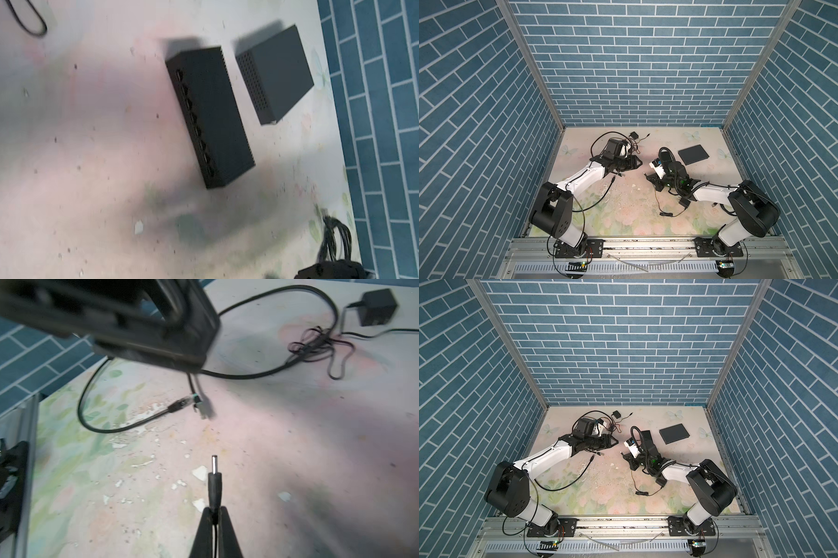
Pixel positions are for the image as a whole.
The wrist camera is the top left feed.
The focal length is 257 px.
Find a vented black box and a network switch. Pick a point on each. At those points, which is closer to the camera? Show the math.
Vented black box: at (274, 77), depth: about 37.3 cm
Network switch: at (216, 113), depth: about 28.6 cm
Compare the depths: 28.6 < 37.3
Closer: network switch
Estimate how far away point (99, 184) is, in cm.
22.1
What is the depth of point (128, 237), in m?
0.233
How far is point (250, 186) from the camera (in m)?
0.354
